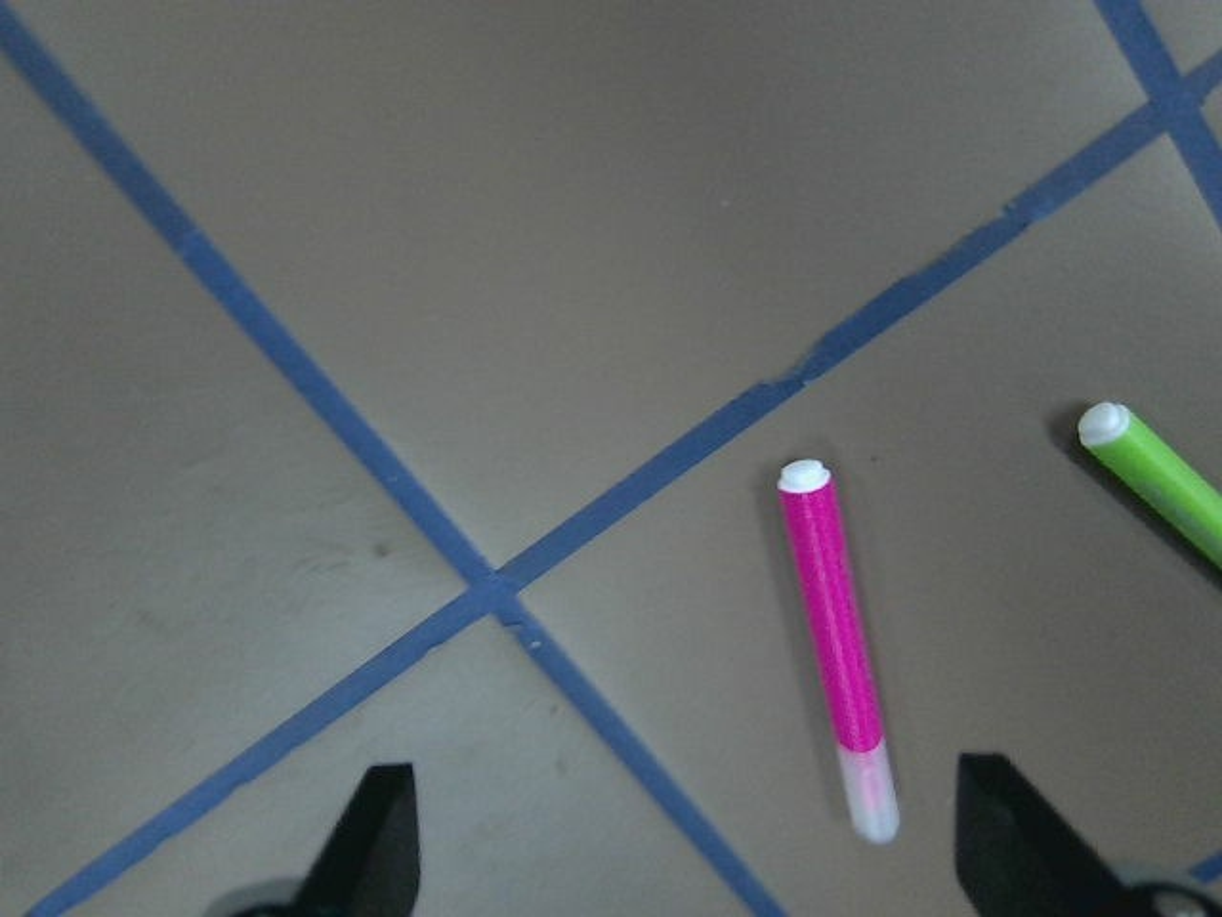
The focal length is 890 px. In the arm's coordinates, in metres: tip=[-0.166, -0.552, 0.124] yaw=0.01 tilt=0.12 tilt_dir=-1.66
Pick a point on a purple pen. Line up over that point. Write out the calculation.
Purple pen: at (808, 488)
Where the gripper would land: (657, 555)
Gap right in the picture ≈ 0.044 m
Gap up in the picture ≈ 0.025 m
Picture right, in the arm's axes = (cos(yaw), sin(yaw)) = (cos(0.01), sin(0.01)) = (1.000, 0.010)
Picture up, in the arm's axes = (-sin(yaw), cos(yaw)) = (-0.010, 1.000)
Move = gap right × picture right + gap up × picture up = 0.044 × (1.000, 0.010) + 0.025 × (-0.010, 1.000) = (0.044, 0.025) m
New position = tip + move = (-0.166, -0.552) + (0.044, 0.025) = (-0.122, -0.527) m
Distance to move = √(0.044² + 0.025²) = 0.051 m
Lined up before the move (within 0.02 m)? 0.051 ≥ 0.02, so no
